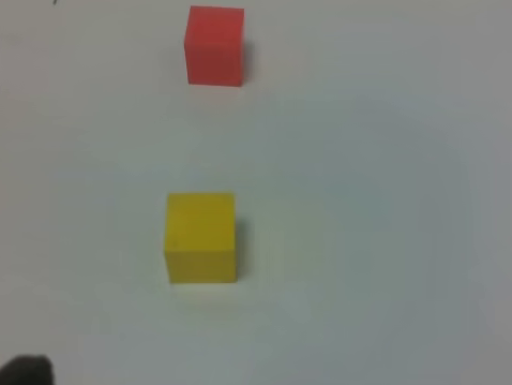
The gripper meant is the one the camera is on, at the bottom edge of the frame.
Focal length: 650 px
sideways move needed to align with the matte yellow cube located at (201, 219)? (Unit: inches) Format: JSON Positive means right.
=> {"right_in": -1.0}
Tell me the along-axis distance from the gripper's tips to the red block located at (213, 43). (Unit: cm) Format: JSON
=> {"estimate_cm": 36.3}
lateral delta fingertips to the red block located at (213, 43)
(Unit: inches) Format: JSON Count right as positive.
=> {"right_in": -0.8}
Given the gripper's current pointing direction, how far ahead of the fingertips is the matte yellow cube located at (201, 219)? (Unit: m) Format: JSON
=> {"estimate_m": 0.233}
